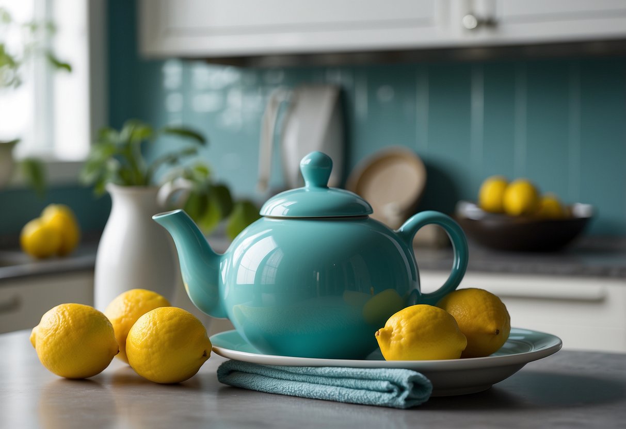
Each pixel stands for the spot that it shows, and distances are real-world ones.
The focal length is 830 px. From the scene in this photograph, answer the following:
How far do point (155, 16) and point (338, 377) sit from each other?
226 cm

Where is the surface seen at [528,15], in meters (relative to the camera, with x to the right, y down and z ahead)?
(0.61, -0.57, 2.36)

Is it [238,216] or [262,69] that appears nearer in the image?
[238,216]

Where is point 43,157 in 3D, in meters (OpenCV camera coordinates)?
(-0.98, -0.21, 3.03)

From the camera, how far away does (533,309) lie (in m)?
2.23

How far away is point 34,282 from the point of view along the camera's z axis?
2.30 metres

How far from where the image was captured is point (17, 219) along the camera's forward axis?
2908mm

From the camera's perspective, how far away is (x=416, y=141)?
2914 millimetres

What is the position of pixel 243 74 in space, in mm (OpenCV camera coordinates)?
(-262, -531, 3156)

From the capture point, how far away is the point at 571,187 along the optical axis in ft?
8.99

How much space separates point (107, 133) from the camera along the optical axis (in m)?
1.45

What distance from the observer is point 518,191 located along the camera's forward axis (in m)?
2.40

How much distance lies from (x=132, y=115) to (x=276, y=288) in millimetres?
2659

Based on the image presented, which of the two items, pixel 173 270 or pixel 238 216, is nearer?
pixel 173 270

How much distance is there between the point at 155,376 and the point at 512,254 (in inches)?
67.4

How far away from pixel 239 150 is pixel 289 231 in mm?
2339

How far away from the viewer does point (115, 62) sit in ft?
10.9

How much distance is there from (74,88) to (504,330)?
2.66m

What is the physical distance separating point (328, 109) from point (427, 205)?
1.59 feet

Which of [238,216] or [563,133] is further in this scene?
[563,133]

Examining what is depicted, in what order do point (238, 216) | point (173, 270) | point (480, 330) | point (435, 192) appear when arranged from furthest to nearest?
point (435, 192) → point (238, 216) → point (173, 270) → point (480, 330)

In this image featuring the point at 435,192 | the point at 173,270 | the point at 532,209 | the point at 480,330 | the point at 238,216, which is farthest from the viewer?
the point at 435,192

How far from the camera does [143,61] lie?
3.33m
